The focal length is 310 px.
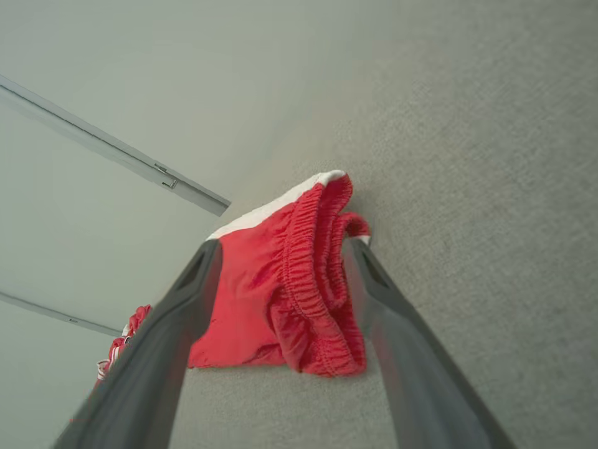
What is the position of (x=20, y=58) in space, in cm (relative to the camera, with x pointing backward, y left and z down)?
(-58.2, 58.9, -35.3)

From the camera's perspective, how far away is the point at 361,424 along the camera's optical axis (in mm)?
165

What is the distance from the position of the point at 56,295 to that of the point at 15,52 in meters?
0.878

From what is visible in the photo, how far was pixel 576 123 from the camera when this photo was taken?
0.140 metres

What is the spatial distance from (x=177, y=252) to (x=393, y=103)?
0.915 metres

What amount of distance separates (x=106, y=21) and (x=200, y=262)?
711 mm

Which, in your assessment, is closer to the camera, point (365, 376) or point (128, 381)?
point (128, 381)

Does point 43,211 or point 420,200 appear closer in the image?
point 420,200

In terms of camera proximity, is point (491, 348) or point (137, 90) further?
point (137, 90)

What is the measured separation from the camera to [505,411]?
0.123 metres

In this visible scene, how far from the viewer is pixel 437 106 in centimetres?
20.8

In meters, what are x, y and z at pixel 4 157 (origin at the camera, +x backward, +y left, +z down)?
(-0.712, 0.762, -0.174)

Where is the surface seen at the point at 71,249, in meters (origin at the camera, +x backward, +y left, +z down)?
(-0.946, 0.748, 0.084)

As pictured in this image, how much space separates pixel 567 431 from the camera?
109 mm

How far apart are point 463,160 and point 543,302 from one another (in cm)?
8.3

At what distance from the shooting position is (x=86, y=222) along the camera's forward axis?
2.893ft

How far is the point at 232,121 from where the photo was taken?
0.725 meters

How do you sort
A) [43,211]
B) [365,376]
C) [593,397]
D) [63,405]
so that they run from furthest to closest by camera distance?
1. [63,405]
2. [43,211]
3. [365,376]
4. [593,397]

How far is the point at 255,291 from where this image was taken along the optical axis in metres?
0.186

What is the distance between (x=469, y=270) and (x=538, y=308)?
30 mm

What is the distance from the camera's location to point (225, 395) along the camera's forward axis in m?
0.262

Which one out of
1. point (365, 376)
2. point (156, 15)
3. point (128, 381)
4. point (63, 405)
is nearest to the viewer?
point (128, 381)

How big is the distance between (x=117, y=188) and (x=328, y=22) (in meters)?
0.672
